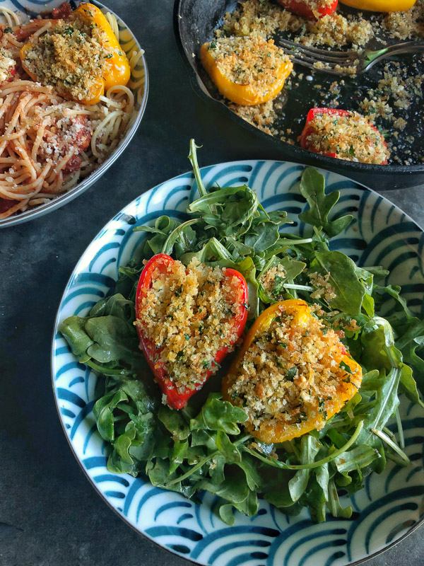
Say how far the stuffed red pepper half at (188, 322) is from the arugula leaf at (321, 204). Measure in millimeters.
about 129 millimeters
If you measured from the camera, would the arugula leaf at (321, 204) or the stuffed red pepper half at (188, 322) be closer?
the stuffed red pepper half
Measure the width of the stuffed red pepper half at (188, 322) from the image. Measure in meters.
about 0.062 meters
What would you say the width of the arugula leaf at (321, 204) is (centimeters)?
about 3.0 centimeters
